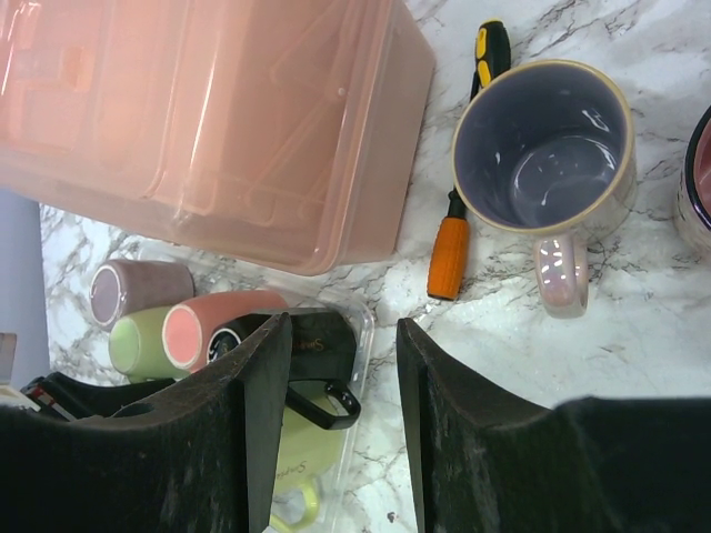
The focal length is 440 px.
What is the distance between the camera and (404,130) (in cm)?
34.3

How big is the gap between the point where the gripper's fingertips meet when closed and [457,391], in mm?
70

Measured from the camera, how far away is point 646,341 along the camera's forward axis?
0.920ft

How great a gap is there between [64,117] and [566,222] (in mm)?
318

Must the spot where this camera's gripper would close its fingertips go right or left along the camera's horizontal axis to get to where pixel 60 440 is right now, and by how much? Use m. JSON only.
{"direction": "left", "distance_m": 0.023}

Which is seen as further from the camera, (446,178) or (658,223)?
(446,178)

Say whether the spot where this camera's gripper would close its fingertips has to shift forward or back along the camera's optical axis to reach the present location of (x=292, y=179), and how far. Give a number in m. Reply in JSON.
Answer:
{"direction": "forward", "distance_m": 0.110}

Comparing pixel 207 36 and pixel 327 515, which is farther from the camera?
pixel 327 515

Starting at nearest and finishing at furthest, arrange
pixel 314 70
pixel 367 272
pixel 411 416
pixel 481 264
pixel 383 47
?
pixel 411 416 < pixel 314 70 < pixel 383 47 < pixel 481 264 < pixel 367 272

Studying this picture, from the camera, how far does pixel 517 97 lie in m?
0.232

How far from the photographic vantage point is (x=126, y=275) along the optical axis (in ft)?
1.573

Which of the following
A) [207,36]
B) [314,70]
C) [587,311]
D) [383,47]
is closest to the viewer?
[207,36]

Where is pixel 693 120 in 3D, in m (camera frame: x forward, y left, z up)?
(0.271, -0.211, 0.094)

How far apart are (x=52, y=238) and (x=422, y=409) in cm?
88.3

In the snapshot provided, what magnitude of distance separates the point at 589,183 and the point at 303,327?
0.777ft

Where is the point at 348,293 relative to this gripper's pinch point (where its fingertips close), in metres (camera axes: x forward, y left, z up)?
(0.262, 0.004, -0.003)

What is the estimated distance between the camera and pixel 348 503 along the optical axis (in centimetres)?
40.3

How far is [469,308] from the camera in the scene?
34.6cm

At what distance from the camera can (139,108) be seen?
23.4cm

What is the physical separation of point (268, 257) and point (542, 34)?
0.261 m

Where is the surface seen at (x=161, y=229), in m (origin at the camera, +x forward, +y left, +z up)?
(0.235, 0.107, 0.022)

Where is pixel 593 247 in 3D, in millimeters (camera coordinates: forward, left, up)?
(299, -163, 16)

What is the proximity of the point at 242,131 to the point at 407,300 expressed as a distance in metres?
0.206

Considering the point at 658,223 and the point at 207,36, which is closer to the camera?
the point at 207,36

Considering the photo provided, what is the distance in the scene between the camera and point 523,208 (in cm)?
31.6

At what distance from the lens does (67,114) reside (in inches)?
11.32

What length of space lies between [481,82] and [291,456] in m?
0.331
